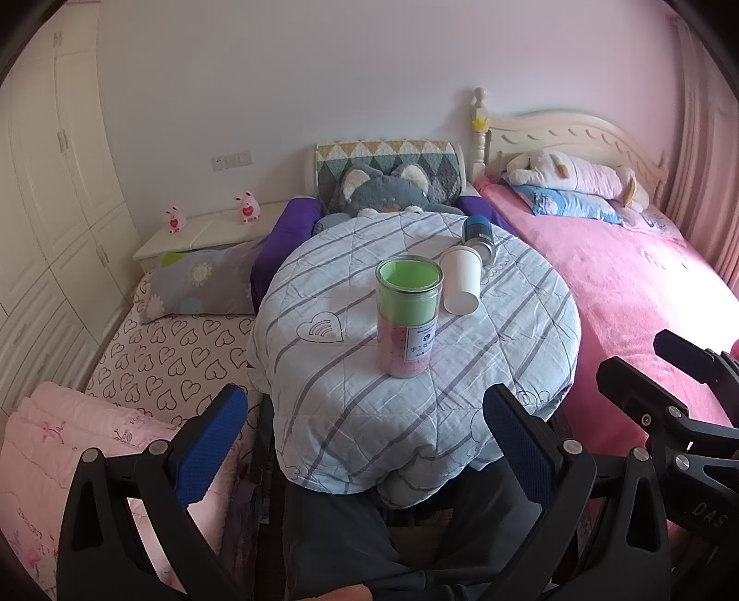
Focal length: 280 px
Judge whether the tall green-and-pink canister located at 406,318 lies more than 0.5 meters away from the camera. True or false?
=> false
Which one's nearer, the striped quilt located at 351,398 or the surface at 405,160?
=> the striped quilt located at 351,398
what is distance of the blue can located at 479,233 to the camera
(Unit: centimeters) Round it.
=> 48 centimeters
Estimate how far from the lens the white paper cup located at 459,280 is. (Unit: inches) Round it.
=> 16 inches
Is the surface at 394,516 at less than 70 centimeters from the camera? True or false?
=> true
